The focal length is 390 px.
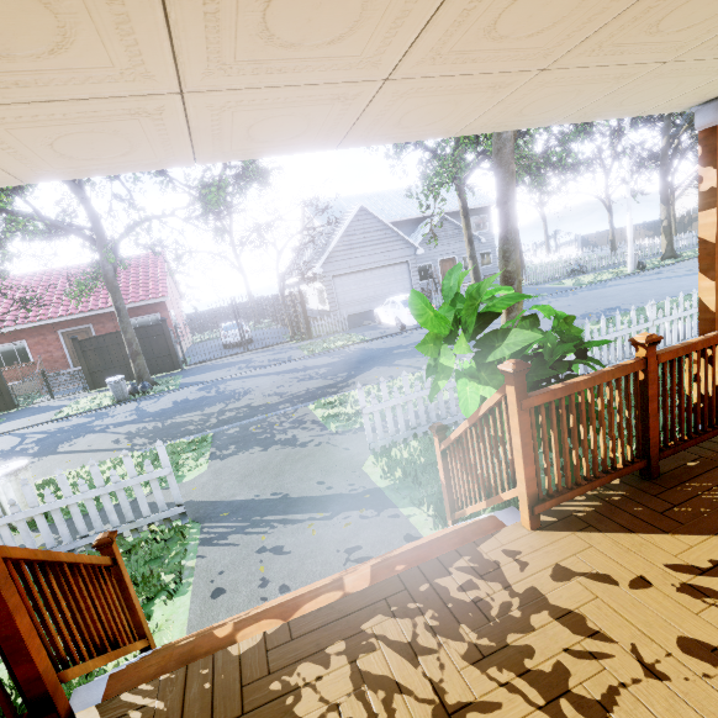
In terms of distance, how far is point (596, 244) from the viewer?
50.9 metres

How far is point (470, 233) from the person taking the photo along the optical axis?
2045 cm

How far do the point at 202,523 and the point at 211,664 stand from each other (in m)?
3.34

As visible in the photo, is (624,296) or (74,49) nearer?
(74,49)

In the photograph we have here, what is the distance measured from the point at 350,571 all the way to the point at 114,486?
370 centimetres

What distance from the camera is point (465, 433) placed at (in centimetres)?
324

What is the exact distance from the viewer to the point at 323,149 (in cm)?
294

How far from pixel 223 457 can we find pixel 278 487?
7.02ft

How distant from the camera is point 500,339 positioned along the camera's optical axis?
3054 millimetres

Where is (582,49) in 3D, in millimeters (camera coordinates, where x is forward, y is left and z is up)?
(2202, -1211, 1669)

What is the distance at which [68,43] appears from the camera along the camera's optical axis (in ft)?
4.41

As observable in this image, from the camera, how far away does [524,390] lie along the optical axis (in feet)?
8.09

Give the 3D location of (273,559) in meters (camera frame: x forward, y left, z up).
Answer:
(4.07, 0.90, -2.11)

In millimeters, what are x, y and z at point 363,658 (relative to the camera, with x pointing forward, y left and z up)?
(1977, -20, -1535)

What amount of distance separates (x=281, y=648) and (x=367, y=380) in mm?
9168

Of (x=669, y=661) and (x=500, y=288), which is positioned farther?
(x=500, y=288)

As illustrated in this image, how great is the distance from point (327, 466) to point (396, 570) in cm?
363

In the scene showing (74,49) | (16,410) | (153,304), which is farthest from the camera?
(153,304)

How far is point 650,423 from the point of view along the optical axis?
284cm

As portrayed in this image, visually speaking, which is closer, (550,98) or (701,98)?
(550,98)

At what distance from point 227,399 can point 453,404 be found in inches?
320

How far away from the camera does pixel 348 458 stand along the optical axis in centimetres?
627

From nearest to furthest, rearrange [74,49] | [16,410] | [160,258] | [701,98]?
[74,49]
[701,98]
[16,410]
[160,258]
